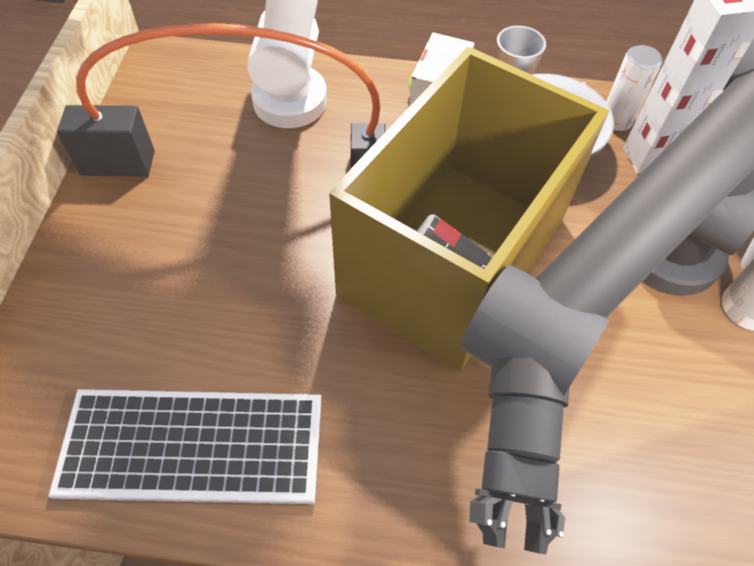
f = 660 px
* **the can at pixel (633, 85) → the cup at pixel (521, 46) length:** 21cm
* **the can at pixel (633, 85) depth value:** 100cm
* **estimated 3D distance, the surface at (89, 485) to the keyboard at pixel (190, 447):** 12cm
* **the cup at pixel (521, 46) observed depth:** 110cm
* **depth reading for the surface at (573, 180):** 84cm
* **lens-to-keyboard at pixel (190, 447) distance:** 77cm
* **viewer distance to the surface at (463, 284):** 69cm
